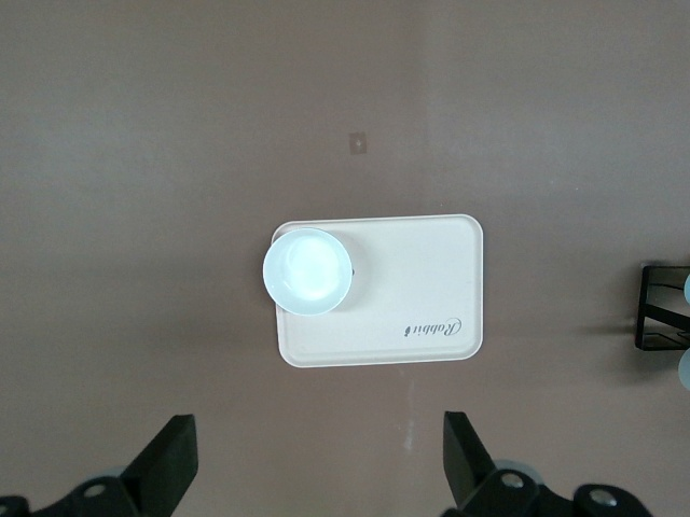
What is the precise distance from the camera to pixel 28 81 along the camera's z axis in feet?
1.861

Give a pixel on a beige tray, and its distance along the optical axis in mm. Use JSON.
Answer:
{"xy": [430, 279], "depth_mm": 618}

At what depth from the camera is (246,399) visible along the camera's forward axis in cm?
64.2

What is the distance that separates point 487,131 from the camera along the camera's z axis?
0.589 meters

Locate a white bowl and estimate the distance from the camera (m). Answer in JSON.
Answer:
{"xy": [308, 270], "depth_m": 0.596}

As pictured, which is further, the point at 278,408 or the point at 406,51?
the point at 278,408

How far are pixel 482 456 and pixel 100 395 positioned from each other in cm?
68.3

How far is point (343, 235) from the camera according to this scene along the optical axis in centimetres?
60.6

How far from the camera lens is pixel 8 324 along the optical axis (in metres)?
0.617

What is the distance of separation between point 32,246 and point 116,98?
9.73 inches

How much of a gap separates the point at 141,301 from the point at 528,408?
0.616 metres

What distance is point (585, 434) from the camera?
2.172ft

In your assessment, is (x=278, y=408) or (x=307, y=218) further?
(x=278, y=408)

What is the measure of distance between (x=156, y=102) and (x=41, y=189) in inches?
8.18

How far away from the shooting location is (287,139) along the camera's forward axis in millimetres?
586

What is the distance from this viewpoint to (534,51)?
574 mm

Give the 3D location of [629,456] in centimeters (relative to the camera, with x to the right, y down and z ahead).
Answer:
(45.4, 31.2, 66.9)

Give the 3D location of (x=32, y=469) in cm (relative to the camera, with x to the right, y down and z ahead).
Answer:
(-49.5, 32.3, 65.1)
